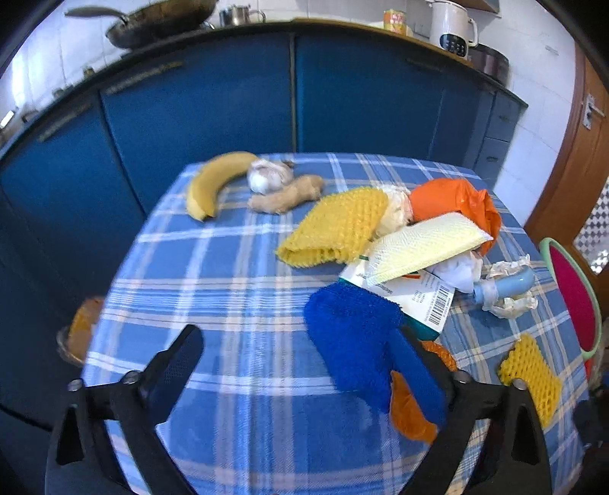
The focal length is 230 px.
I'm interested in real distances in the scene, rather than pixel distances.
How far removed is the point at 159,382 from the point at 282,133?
50.4 centimetres

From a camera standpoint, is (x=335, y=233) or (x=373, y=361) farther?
(x=335, y=233)

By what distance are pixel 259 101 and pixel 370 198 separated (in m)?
0.363

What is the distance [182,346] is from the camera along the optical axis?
87 mm

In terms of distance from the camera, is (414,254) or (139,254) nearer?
(414,254)

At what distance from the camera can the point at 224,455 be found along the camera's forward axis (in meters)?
0.105

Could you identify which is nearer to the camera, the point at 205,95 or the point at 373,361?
the point at 373,361

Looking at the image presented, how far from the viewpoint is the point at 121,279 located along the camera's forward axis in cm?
19.7

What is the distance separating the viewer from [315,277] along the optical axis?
0.648ft

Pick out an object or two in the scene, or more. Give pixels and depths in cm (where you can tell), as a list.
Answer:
- banana [214,182]: 26.9 cm
- orange wrapper [407,410]: 9.8 cm
- wok [160,22]
- blue checked tablecloth [235,289]: 19.1 cm

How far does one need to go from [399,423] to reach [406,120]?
682mm

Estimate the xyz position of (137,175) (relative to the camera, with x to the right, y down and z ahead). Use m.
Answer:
(-0.340, -0.178, 0.384)

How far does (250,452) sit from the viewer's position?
0.108 m

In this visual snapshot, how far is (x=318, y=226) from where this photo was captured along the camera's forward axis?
178mm

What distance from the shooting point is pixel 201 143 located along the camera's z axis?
1.323ft

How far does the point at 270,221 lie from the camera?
245mm

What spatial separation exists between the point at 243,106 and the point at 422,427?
0.519m

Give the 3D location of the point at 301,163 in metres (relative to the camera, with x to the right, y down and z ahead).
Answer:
(0.003, -0.143, 0.330)
